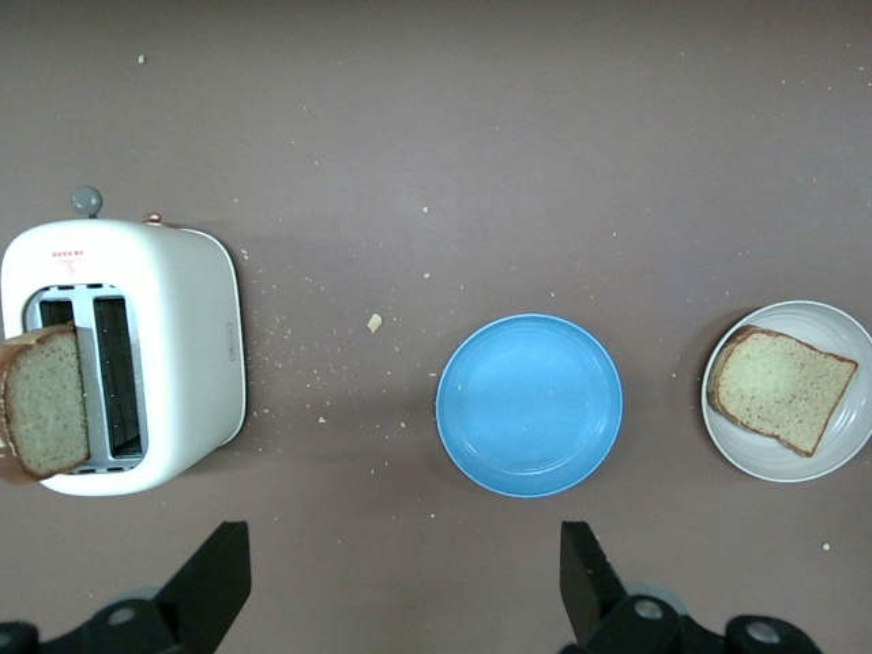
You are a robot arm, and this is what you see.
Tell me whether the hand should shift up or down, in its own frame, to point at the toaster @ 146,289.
Up.
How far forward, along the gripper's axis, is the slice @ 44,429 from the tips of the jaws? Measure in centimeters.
20.5 centimeters.
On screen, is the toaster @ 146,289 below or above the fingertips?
Above.
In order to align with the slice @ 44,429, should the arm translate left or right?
Left.
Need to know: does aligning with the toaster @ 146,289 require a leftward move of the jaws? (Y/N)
Y.
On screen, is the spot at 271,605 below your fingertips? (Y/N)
Y.
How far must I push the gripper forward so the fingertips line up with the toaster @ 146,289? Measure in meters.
0.248 meters.
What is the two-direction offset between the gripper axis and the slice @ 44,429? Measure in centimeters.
27.1 centimeters to the left / 2.5 centimeters down.
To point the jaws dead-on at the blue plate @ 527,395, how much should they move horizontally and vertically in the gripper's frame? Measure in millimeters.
105 millimeters to the right / 42 millimeters down.
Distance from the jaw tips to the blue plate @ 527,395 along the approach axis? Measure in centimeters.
40.9 centimeters.
